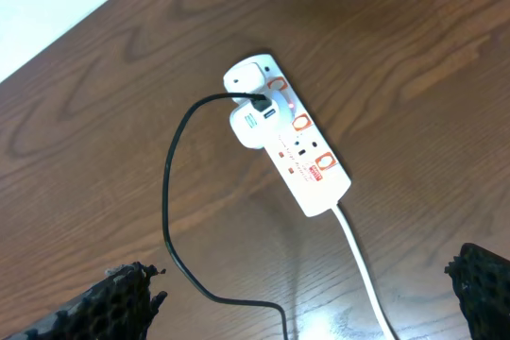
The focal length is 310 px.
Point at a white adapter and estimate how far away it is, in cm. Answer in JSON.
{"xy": [272, 124], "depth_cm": 33.5}
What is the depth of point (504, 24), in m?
0.338
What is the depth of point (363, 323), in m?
0.359
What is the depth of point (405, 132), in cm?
36.0
